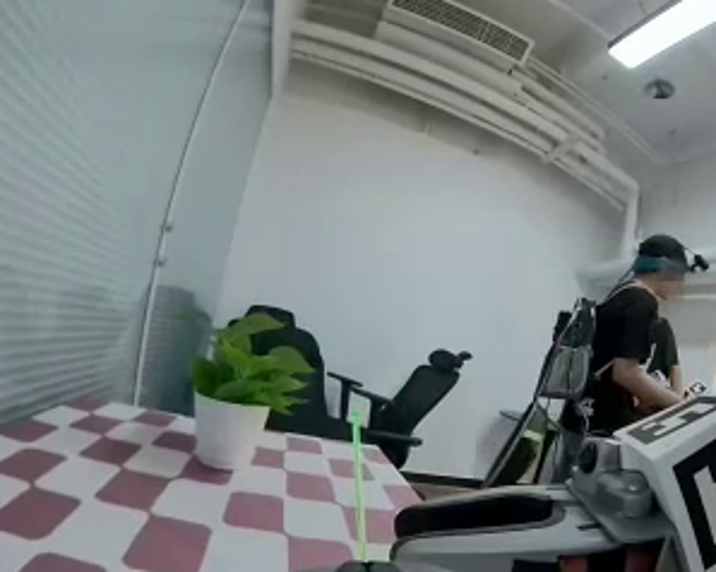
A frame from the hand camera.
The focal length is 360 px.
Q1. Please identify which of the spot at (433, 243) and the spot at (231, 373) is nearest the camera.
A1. spot at (231, 373)

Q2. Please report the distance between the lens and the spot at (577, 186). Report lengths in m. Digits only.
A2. 3.04

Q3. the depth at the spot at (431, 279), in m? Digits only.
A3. 2.59

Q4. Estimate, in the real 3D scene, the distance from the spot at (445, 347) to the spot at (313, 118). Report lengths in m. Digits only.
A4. 1.87

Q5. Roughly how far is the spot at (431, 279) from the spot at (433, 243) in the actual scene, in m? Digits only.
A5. 0.26

